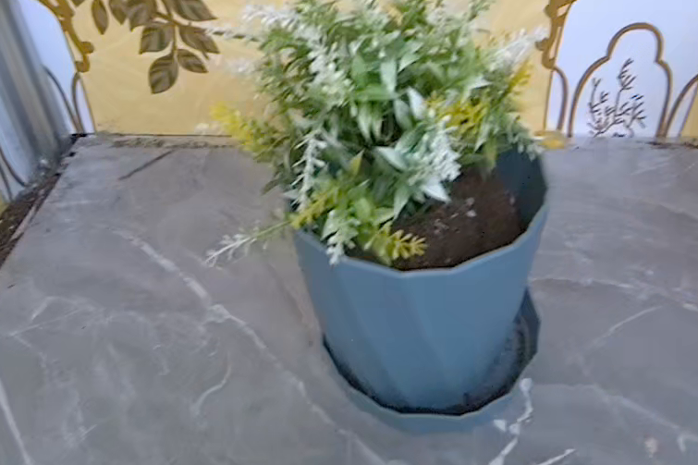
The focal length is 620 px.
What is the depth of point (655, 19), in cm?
50.4
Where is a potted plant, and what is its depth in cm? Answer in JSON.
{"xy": [385, 129], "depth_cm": 26.1}
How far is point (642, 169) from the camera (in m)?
0.50
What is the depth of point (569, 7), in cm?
50.2
